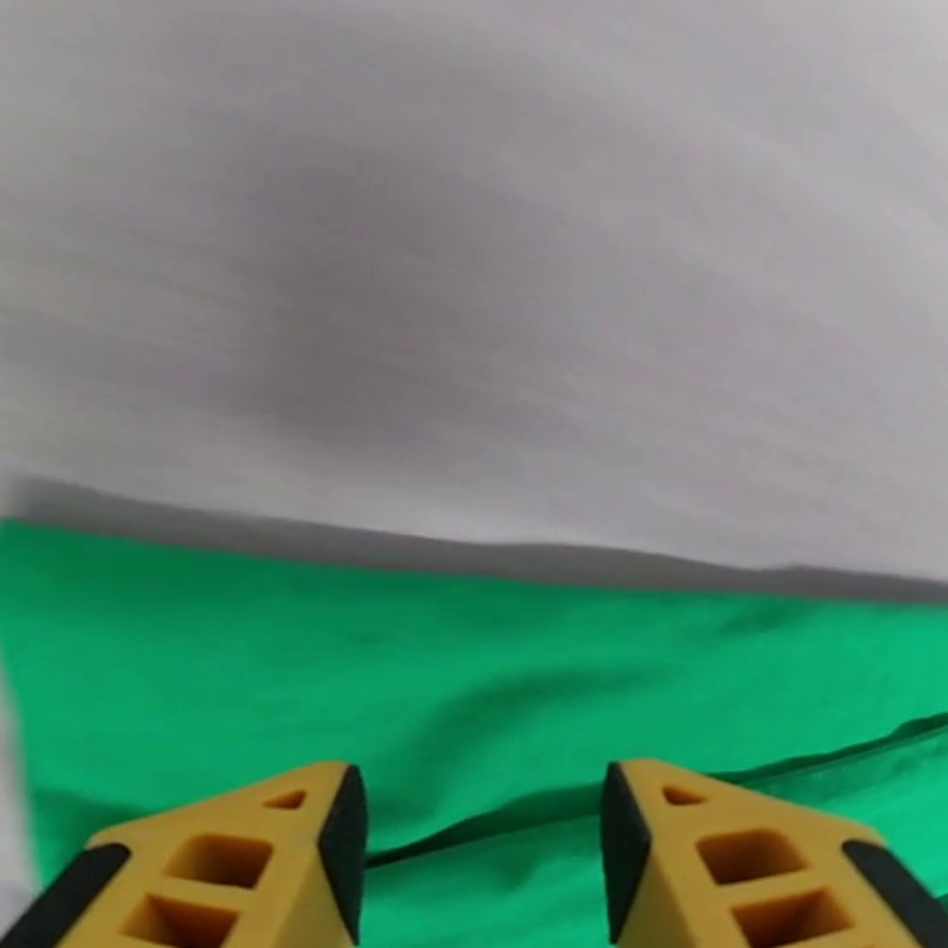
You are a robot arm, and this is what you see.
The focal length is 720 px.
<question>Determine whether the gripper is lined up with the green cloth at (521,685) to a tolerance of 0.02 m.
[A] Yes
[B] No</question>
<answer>B</answer>
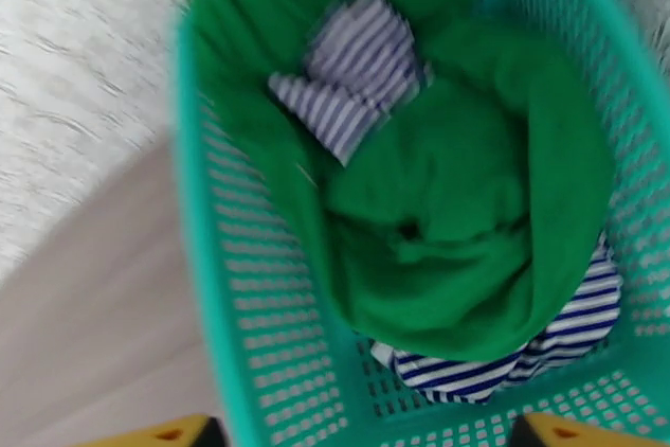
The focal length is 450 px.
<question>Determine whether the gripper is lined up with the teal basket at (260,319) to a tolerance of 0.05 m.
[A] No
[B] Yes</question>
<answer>A</answer>
